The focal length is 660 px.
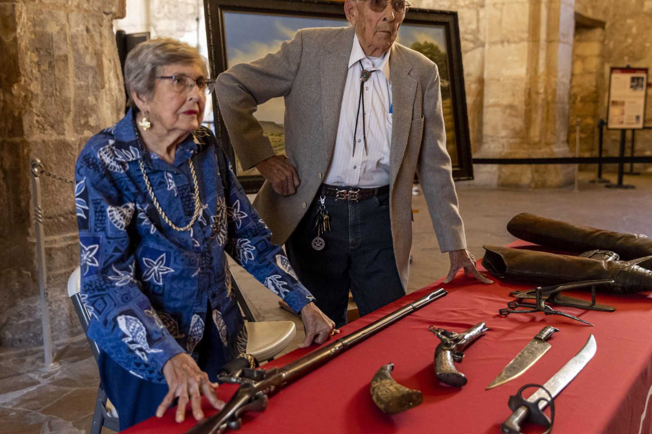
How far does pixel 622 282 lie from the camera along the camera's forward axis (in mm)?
1994

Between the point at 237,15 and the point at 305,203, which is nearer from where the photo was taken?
the point at 305,203

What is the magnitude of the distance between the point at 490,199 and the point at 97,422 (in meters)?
7.35

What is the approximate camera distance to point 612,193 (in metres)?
9.03

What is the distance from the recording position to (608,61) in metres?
11.7

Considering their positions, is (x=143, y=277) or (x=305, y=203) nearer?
(x=143, y=277)

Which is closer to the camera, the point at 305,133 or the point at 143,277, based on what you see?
the point at 143,277

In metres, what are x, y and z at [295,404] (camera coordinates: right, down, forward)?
(-0.06, 0.37, 1.31)

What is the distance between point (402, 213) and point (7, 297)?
253 cm

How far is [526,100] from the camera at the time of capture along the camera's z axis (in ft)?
31.2

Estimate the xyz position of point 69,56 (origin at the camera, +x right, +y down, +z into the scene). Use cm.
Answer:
(-144, -90, 375)

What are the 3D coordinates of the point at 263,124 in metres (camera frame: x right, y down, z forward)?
(-0.41, -0.61, 4.34)

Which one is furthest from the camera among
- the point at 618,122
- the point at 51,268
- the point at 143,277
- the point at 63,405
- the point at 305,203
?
the point at 618,122

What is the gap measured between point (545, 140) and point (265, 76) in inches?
318

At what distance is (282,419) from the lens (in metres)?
1.25

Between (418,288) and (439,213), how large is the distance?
251cm

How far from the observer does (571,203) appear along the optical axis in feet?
26.9

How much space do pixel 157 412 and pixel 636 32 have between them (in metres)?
12.1

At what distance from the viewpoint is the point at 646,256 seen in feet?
7.41

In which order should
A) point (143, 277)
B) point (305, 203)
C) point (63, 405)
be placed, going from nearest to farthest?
1. point (143, 277)
2. point (305, 203)
3. point (63, 405)

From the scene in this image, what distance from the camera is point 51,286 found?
12.3 ft

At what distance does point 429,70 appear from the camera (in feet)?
7.82

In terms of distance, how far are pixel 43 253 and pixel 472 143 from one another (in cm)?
777
